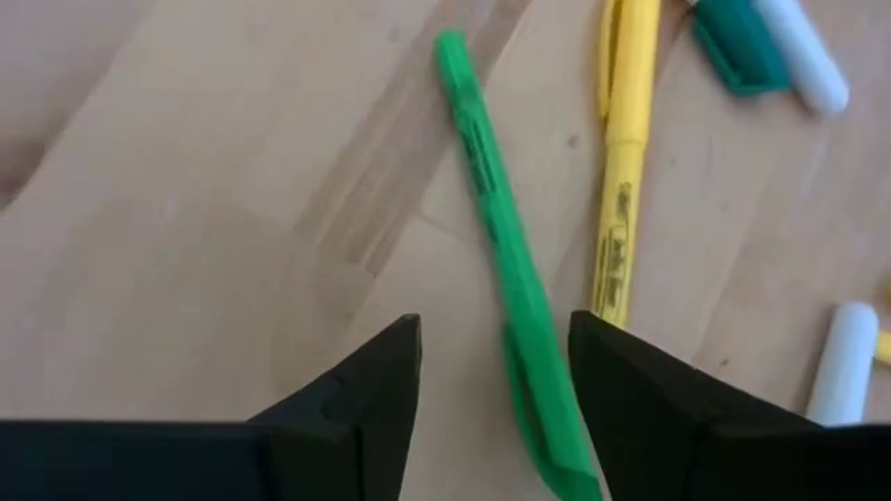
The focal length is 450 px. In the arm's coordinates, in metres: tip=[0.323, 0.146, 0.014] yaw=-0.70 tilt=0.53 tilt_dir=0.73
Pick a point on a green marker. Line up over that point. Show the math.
Green marker: at (504, 272)
Spot straight below the gripper: (478, 328)
Error right in the picture ≈ 0.006 m
Error up in the picture ≈ 0.016 m
Picture right, in the arm's axes = (cos(yaw), sin(yaw)) = (cos(-0.70), sin(-0.70)) = (0.765, -0.644)
Picture up, in the arm's axes = (-sin(yaw), cos(yaw)) = (0.644, 0.765)
Move = error right × picture right + error up × picture up = 0.006 × (0.765, -0.644) + 0.016 × (0.644, 0.765) = (0.015, 0.008) m
New position = tip + move = (0.323, 0.146) + (0.015, 0.008) = (0.338, 0.154) m
Distance to move = √(0.015² + 0.008²) = 0.017 m
Already lined up (within 0.02 m)? 0.017 < 0.02, so yes
